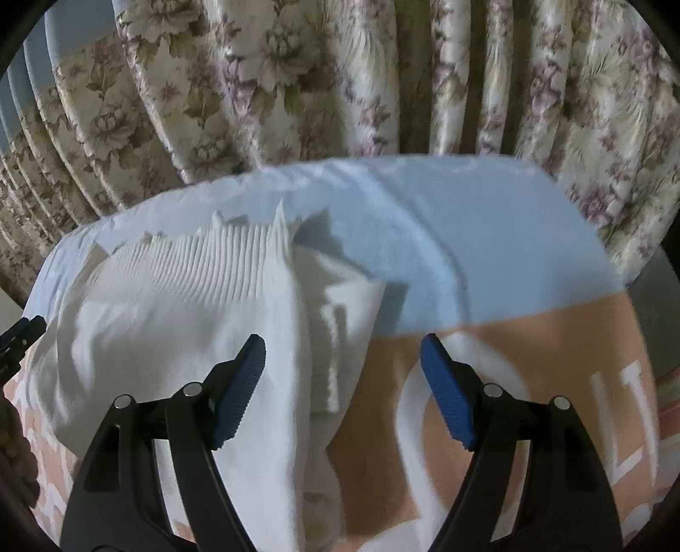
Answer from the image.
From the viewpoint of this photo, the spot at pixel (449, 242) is 21.6 cm away.
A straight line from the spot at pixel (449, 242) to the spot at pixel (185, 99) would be 56.6 cm long.
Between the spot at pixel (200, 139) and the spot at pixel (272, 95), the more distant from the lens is the spot at pixel (200, 139).
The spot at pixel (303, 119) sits 45.8 cm from the camera.
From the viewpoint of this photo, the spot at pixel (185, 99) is 39.2 cm away.
